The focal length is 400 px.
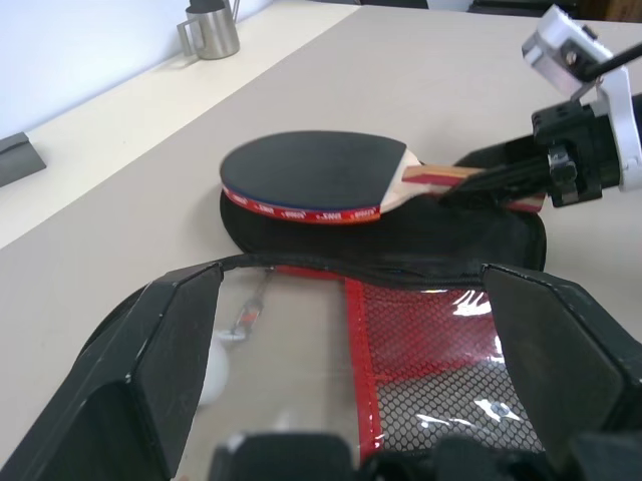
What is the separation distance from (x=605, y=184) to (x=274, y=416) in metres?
0.230

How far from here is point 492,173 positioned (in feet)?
0.833

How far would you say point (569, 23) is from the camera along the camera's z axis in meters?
0.212

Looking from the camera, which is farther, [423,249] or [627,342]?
[423,249]

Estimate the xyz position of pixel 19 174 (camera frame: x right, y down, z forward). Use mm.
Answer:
(-394, -87, 509)

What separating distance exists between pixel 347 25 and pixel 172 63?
1.126 feet

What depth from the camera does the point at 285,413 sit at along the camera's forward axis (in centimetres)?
21.9

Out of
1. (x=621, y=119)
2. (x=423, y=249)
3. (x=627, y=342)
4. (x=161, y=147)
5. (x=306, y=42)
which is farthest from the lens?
(x=306, y=42)

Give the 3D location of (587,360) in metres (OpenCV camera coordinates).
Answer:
(0.044, 0.020, 0.064)

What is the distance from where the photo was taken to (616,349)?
0.199 ft

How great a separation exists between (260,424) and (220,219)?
19.2 cm

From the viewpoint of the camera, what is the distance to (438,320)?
235mm

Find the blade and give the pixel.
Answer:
[316,173]

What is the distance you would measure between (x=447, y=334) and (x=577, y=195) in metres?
0.112

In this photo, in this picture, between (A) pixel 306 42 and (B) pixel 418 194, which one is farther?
(A) pixel 306 42

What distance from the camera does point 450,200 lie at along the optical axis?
27.9 cm

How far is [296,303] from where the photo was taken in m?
0.276

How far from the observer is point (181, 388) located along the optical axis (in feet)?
0.236
